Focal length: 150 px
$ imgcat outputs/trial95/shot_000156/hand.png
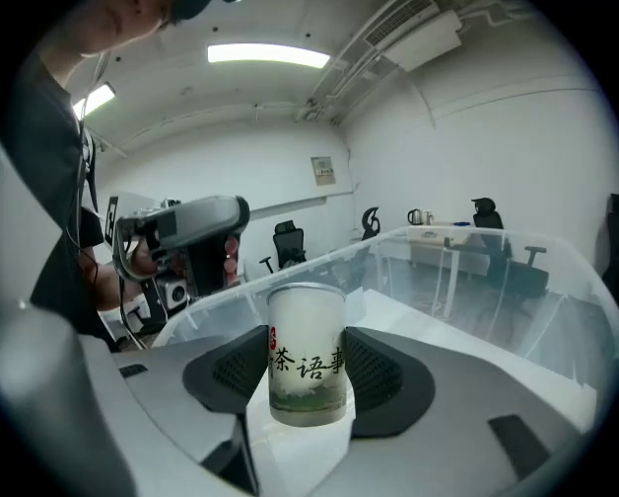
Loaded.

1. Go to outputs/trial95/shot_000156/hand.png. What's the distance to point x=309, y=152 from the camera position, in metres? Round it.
Approx. 2.5 metres
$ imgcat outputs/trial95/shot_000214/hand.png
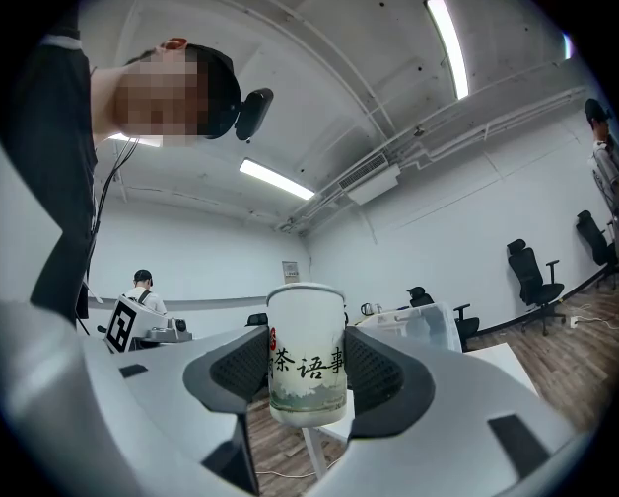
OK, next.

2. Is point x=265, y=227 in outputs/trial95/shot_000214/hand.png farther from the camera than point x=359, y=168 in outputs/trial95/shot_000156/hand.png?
Yes
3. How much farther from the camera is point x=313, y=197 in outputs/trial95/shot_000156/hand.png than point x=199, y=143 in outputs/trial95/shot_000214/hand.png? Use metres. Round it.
1.2 metres
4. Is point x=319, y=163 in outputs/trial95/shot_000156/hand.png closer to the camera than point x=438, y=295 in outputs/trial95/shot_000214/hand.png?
No
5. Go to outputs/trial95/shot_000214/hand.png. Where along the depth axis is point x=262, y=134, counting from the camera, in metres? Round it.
Approx. 1.7 metres
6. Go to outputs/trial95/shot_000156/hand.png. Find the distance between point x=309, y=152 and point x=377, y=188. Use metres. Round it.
Approx. 1.4 metres
